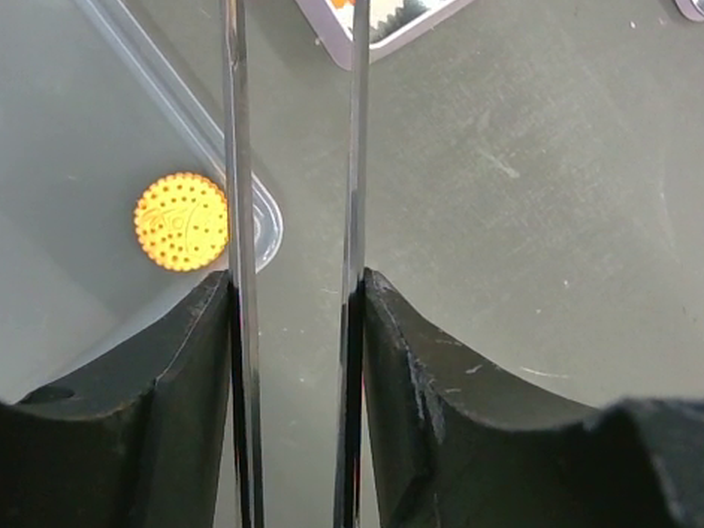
From the end effector fingertips to the orange cookie at (x=183, y=210) it is 151 millimeters.
